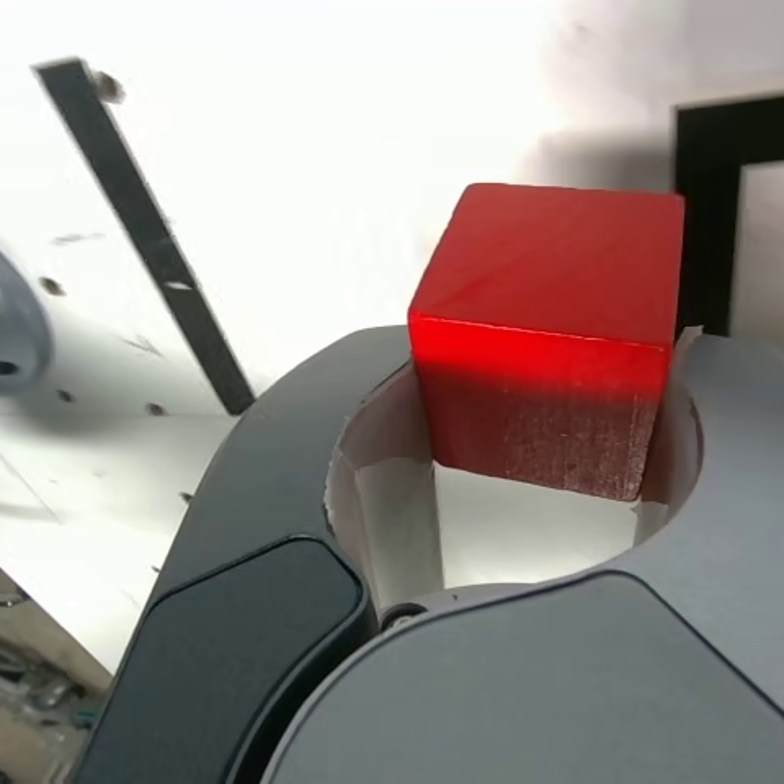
the red cube at <543, 311> grasp width ... 39 mm.
farthest of the black strip at <67, 82> and the red cube at <543, 311> ... The black strip.
Distance (the red cube at <543, 311>, the black strip at <67, 82>) ... 191 mm.
